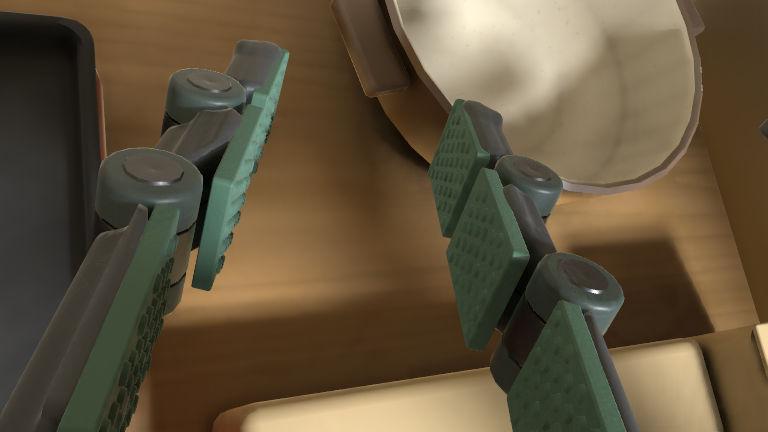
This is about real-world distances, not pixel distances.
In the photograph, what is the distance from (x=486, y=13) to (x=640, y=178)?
156 mm

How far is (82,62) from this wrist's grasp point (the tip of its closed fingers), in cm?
12.8

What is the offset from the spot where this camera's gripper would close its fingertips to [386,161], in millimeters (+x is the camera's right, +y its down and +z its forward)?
(7, -13, 210)

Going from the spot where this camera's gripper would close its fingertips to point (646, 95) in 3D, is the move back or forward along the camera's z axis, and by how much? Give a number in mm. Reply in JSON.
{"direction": "forward", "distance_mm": 253}

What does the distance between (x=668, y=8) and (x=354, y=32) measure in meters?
0.22

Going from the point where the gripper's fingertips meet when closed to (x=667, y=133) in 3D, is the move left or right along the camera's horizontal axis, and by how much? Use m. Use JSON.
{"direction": "right", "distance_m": 0.166}

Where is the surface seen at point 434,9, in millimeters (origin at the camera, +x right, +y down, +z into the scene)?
(31, -126, 421)

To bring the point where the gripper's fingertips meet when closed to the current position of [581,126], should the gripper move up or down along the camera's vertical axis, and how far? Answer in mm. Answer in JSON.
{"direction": "up", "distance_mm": 40}

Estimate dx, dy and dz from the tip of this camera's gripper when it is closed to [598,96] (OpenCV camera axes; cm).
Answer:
(14.3, -6.0, 27.1)

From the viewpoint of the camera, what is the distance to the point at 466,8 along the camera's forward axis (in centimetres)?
43.3

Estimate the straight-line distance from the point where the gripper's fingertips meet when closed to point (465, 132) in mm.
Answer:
26

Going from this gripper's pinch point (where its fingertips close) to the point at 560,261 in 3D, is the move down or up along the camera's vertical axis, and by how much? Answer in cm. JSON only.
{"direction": "down", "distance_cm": 2.5}

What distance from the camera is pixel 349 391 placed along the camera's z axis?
10.60 inches

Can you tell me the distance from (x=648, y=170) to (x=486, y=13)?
0.15 meters

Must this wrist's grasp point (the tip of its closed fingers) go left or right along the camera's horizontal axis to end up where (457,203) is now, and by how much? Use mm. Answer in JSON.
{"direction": "right", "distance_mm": 23}

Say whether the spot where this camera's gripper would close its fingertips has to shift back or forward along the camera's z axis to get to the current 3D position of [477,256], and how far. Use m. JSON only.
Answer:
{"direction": "back", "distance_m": 0.029}

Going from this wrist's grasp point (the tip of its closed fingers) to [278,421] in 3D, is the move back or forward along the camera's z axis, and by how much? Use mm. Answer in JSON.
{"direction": "forward", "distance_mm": 81}

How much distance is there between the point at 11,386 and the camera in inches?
8.34

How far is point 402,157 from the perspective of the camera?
1.262 feet

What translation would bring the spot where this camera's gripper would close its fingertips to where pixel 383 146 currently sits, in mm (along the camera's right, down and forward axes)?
(5, -22, 212)
